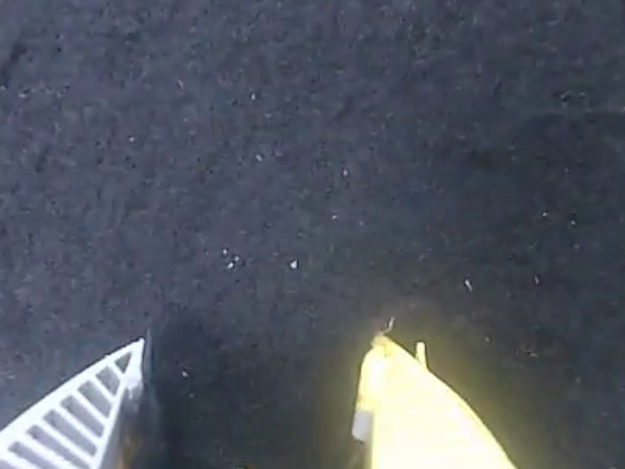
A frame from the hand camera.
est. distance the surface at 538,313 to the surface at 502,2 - 6.3cm
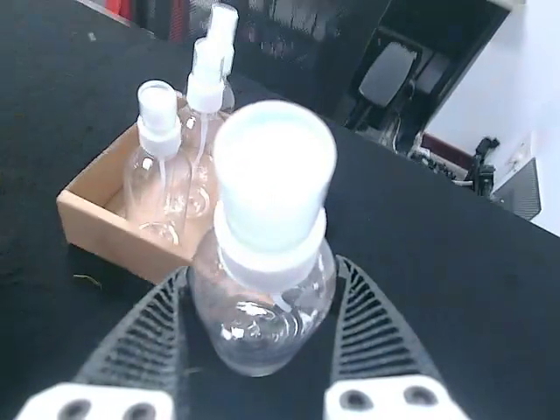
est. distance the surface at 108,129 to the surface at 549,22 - 134.8cm
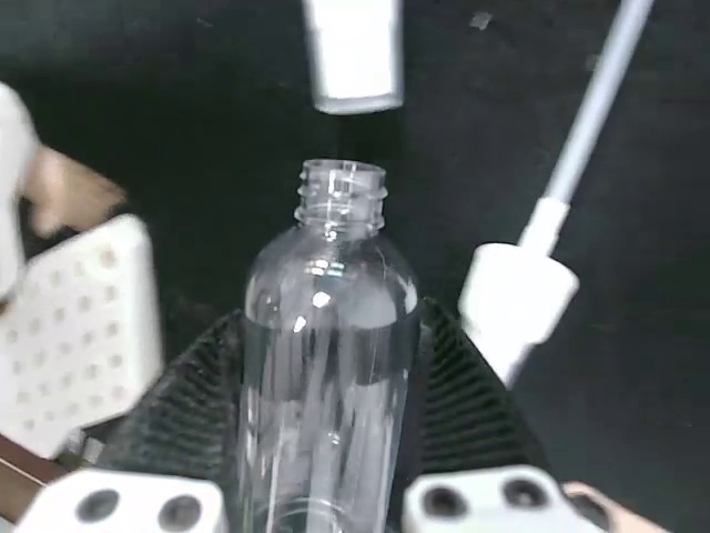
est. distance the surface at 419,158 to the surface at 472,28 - 3.2cm
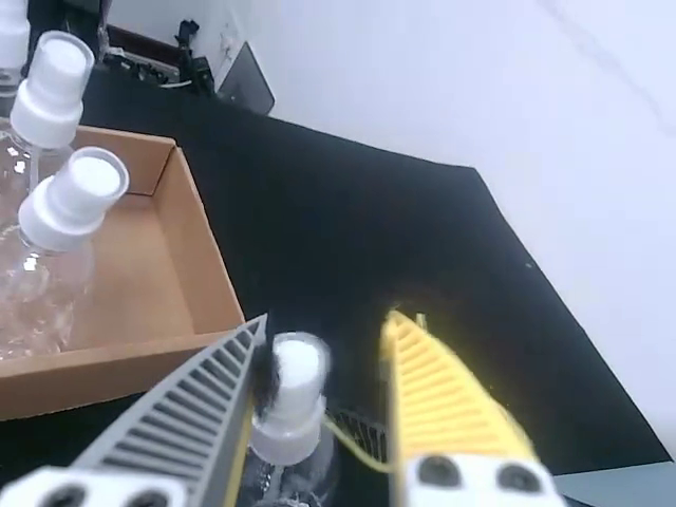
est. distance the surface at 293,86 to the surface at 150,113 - 75.2cm
